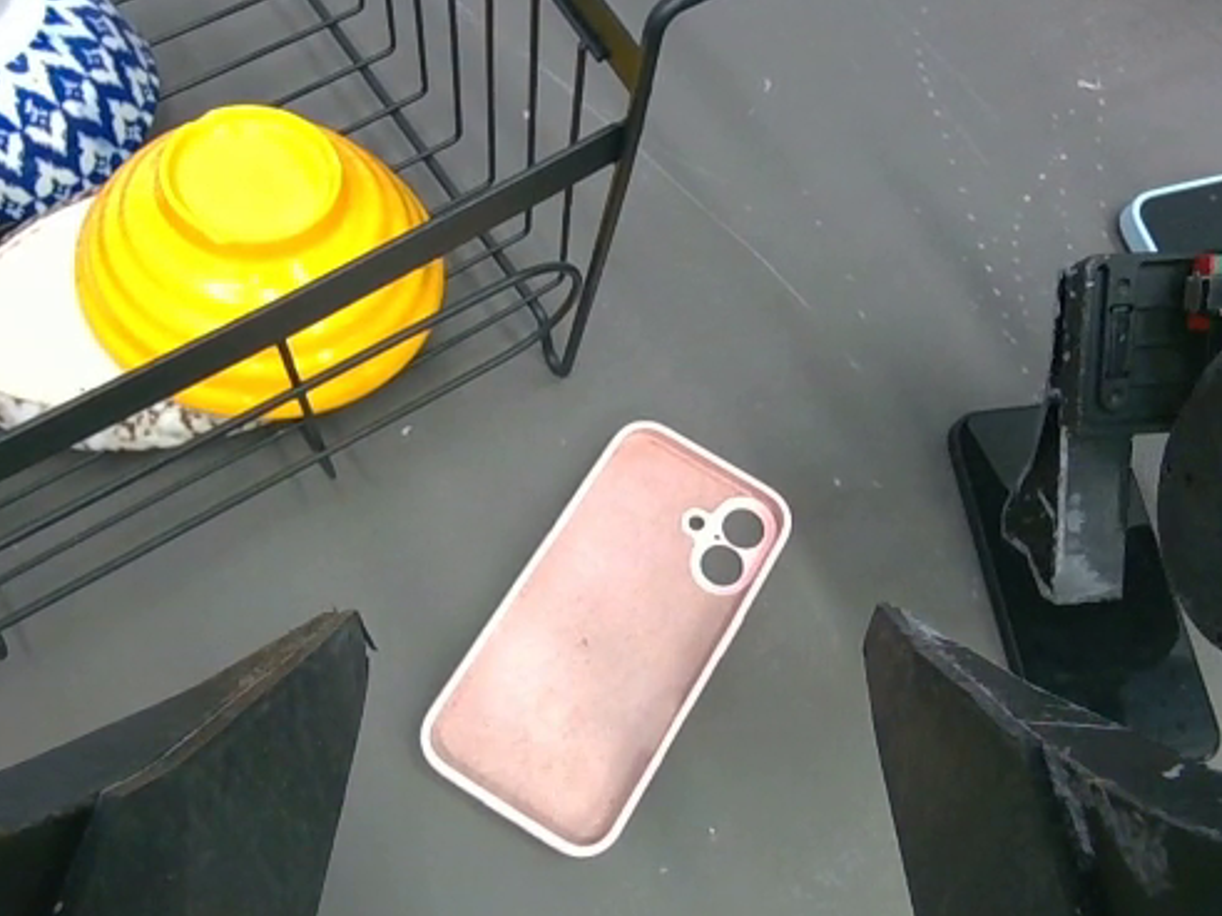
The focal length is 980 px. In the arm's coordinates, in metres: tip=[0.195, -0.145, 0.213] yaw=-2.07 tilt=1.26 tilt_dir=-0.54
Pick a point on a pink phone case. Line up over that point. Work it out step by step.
Pink phone case: pixel (556, 720)
Where the gripper would land: (556, 782)
Error right in the picture ≈ 0.000 m
Error up in the picture ≈ 0.021 m
Picture right, in the arm's axes = (cos(yaw), sin(yaw)) = (cos(-2.07), sin(-2.07)) = (-0.479, -0.878)
Picture up, in the arm's axes = (-sin(yaw), cos(yaw)) = (0.878, -0.479)
Move = error right × picture right + error up × picture up = 0.000 × (-0.479, -0.878) + 0.021 × (0.878, -0.479) = (0.018, -0.010) m
Goal = tip + move = (0.195, -0.145) + (0.018, -0.010) = (0.213, -0.155) m
Length of the move = √(0.018² + (-0.010)²) = 0.021 m
Lined up to begin with (within 0.02 m)? 0.021 ≥ 0.02, so no
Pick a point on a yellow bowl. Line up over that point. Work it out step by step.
Yellow bowl: pixel (247, 202)
Where the gripper would land: (556, 782)
Error right in the picture ≈ -0.104 m
Error up in the picture ≈ 0.165 m
Picture right, in the arm's axes = (cos(yaw), sin(yaw)) = (cos(-2.07), sin(-2.07)) = (-0.479, -0.878)
Picture up, in the arm's axes = (-sin(yaw), cos(yaw)) = (0.878, -0.479)
Move = error right × picture right + error up × picture up = -0.104 × (-0.479, -0.878) + 0.165 × (0.878, -0.479) = (0.195, 0.012) m
Goal = tip + move = (0.195, -0.145) + (0.195, 0.012) = (0.390, -0.133) m
Length of the move = √(0.195² + 0.012²) = 0.195 m
Lined up to begin with (within 0.02 m)? 0.195 ≥ 0.02, so no
